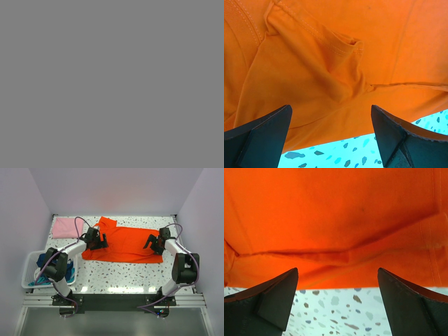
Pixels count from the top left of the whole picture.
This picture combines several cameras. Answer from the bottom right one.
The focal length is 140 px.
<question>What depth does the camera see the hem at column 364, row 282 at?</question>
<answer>~21.3cm</answer>
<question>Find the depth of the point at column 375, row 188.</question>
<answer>~14.7cm</answer>
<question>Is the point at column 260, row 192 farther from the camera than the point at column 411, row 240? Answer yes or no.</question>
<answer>yes</answer>
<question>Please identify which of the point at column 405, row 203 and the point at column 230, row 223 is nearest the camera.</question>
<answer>the point at column 405, row 203</answer>
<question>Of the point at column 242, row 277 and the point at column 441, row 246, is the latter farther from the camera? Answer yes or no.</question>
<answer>no</answer>
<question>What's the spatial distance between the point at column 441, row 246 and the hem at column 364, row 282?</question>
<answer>~11.0cm</answer>
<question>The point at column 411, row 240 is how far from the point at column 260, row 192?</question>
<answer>~21.7cm</answer>
